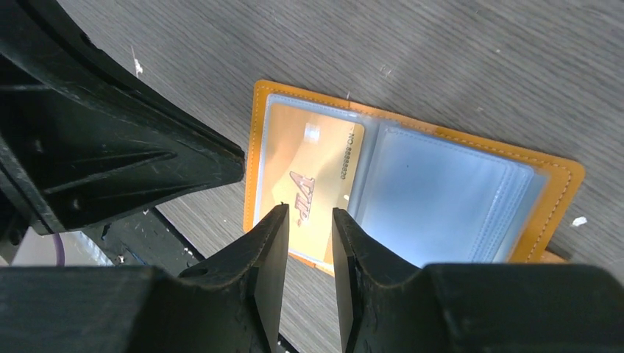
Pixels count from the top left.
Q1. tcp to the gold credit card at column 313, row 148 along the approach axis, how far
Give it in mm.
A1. 39 millimetres

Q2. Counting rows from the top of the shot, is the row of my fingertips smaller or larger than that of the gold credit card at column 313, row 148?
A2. larger

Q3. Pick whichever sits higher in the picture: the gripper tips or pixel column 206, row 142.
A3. pixel column 206, row 142

